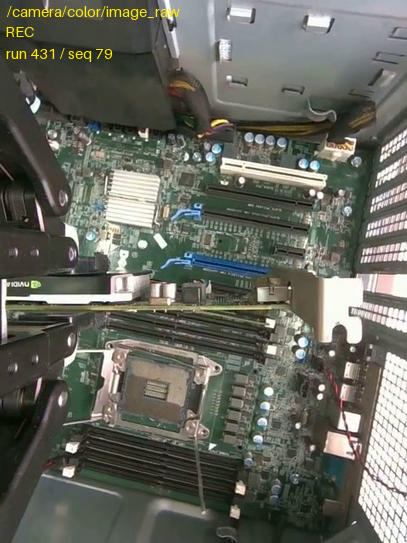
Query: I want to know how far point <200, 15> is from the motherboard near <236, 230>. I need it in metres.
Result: I'd say 0.152 m.
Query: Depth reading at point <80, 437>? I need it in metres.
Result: 0.277 m, roughly.
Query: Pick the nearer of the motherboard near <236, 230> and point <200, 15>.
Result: It looks like point <200, 15> is nearer.
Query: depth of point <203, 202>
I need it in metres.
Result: Maybe 0.285 m.
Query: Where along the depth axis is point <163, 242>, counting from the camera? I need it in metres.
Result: About 0.287 m from the camera.
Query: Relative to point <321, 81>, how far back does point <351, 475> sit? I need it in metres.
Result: 0.045 m, approximately.
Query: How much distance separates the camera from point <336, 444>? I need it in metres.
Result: Maybe 0.249 m.
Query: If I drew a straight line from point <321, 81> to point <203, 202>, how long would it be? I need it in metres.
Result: I get 0.122 m.
